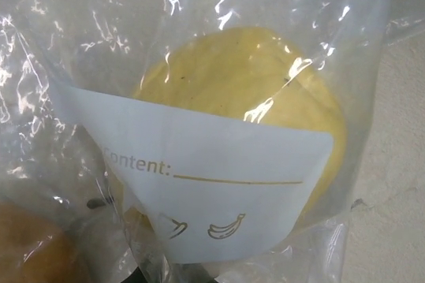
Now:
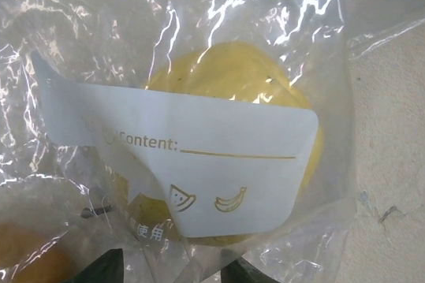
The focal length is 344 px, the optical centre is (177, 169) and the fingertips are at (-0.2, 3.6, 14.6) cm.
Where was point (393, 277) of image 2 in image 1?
[355, 272]
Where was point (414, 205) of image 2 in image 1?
[381, 198]
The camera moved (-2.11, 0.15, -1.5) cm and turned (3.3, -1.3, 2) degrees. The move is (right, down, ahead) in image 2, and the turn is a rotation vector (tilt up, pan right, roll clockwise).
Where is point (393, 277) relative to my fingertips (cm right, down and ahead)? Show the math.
Same point in image 1: (355, 272)
Lens distortion: small
Corrected for the turn = (355, 272) rotated by (-3.3, 1.3, -2) degrees = (372, 289)
Parallax in x = 372 − 393 = -21 px
Pixels from centre = 372 − 177 = 195 px
Depth = (focal length × move right − pixels from centre × move ahead) ÷ parallax = (344 × (-2.11) − 195 × (-1.5)) ÷ (-21) = (-725.84 − (-292.5)) ÷ (-21) = -433.34 ÷ (-21) = 20.6 cm
Right of the camera ≈ 13.1 cm
Down from the camera ≈ 6.5 cm
Offset = (right, down, depth) − fingertips = (13.1, 6.5, 20.6) − (-0.2, 3.6, 14.6) = (13.3, 2.9, 6.0) cm
Is that point where the fingertips would close? no
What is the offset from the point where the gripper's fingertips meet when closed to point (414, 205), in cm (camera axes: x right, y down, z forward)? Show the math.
Same point in image 1: (381, 198)
Lens distortion: small
Corrected for the turn = (381, 198) rotated by (-3.3, 1.3, -2) degrees = (394, 211)
Parallax in x = 394 − 414 = -20 px
Pixels from centre = 394 − 177 = 217 px
Depth = (focal length × move right − pixels from centre × move ahead) ÷ parallax = (344 × (-2.11) − 217 × (-1.5)) ÷ (-20) = (-725.84 − (-325.5)) ÷ (-20) = -400.34 ÷ (-20) = 20.0 cm
Right of the camera ≈ 14.0 cm
Down from the camera ≈ 2.1 cm
Offset = (right, down, depth) − fingertips = (14.0, 2.1, 20.0) − (-0.2, 3.6, 14.6) = (14.2, -1.5, 5.4) cm
Is that point where the fingertips would close? no
